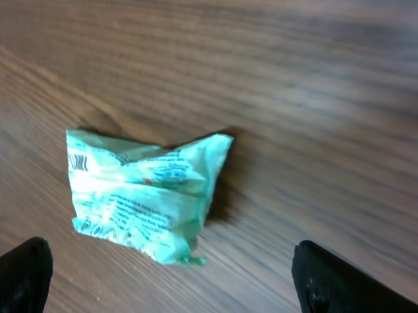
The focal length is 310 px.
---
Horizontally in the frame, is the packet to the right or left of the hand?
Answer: Left.
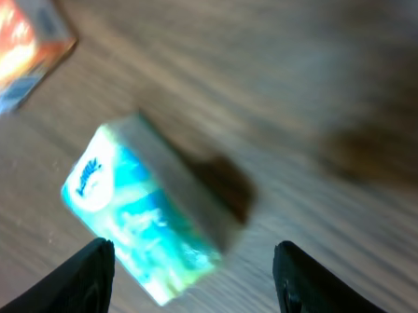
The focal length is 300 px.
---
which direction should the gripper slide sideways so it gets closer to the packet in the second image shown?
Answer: Left.
